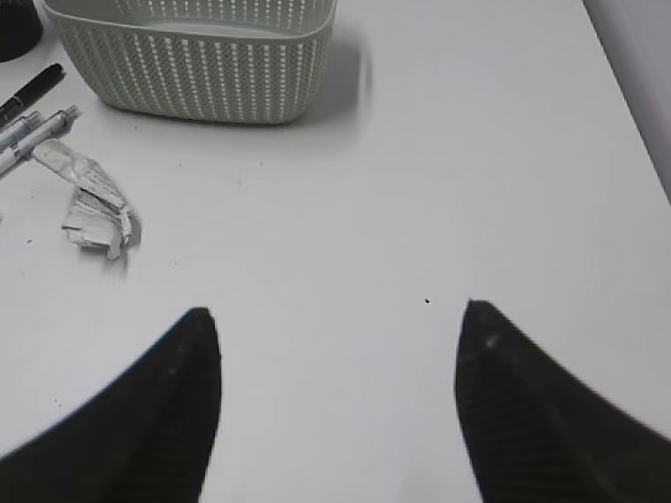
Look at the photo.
What's the camera depth reading for pixel (433,156)? (in cm) Leave out the unit.
=> 47.2
Point to the paper.
=> (90,199)
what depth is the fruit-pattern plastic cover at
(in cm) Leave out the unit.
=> Not in frame
